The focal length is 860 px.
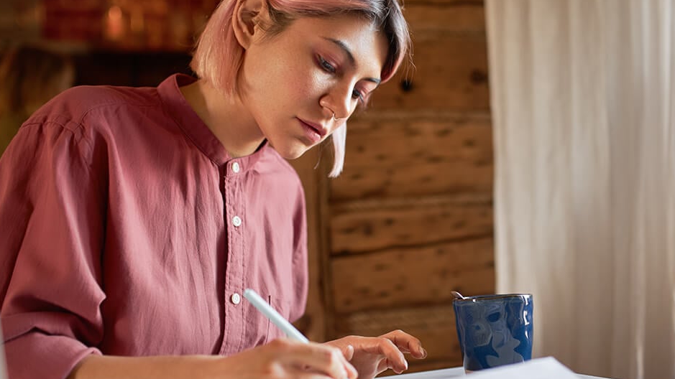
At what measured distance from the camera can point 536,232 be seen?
2649 mm

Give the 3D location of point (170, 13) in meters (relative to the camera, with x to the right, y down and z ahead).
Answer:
(-0.91, -0.97, 4.73)

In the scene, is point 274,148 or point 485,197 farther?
point 485,197

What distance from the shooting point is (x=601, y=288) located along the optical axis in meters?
2.36

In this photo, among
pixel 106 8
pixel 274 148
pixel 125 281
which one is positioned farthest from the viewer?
pixel 106 8

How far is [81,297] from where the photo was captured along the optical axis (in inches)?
39.8

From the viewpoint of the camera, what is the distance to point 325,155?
256cm

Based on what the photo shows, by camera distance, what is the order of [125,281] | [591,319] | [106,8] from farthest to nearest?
[106,8], [591,319], [125,281]

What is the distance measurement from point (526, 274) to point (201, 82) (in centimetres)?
160

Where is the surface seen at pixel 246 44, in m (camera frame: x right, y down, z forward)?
(-0.14, -0.23, 1.34)

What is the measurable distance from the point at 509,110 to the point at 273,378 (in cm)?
209

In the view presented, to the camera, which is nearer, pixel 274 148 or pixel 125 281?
pixel 125 281

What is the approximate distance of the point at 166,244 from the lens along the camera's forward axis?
120 centimetres

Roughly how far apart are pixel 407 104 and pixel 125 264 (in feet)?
5.60

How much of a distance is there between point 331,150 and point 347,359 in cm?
68

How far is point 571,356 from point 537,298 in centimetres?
21

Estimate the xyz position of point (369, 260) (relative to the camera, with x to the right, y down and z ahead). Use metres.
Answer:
(0.10, 0.22, 2.65)

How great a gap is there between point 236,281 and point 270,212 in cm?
22

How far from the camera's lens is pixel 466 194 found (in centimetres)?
278

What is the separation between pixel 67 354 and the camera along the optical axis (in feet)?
3.01

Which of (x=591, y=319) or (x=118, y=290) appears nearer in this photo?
(x=118, y=290)

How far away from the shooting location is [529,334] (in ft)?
3.48

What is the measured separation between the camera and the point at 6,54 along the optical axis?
4.32 m
